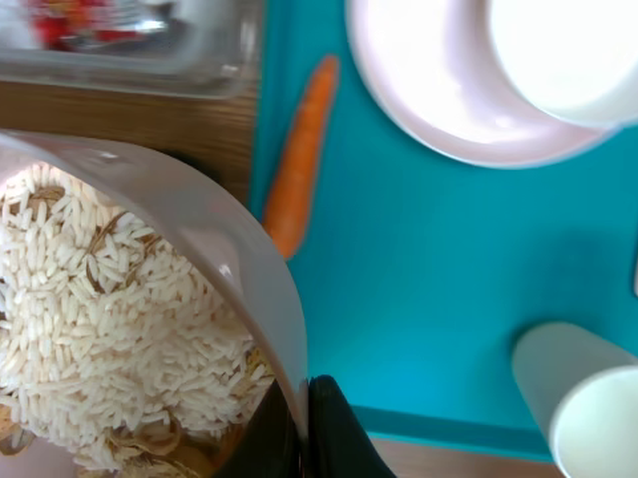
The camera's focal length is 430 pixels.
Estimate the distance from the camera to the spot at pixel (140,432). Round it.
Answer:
roughly 12 centimetres
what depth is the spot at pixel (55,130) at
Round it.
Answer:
roughly 29 centimetres
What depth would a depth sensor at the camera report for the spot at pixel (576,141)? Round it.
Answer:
roughly 26 centimetres
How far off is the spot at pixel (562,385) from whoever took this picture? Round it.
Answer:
roughly 23 centimetres
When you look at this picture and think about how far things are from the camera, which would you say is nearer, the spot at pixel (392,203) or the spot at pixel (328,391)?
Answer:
the spot at pixel (328,391)
